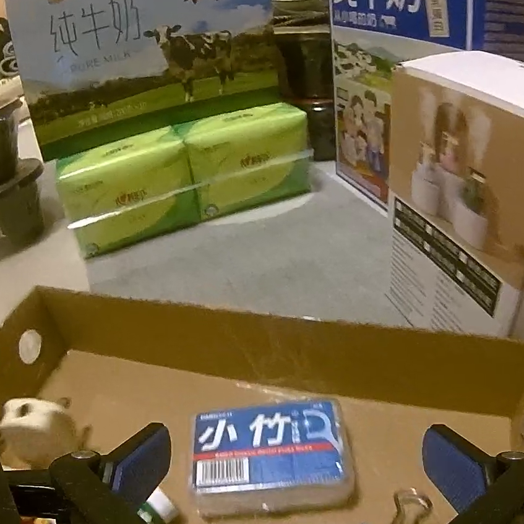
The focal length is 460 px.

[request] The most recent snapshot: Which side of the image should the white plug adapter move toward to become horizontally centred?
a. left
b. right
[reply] b
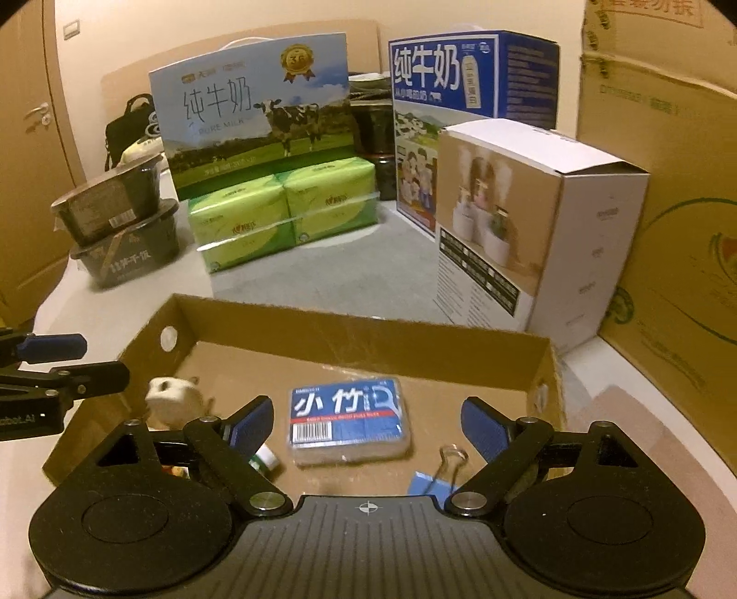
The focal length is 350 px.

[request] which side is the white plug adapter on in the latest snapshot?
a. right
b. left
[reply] b
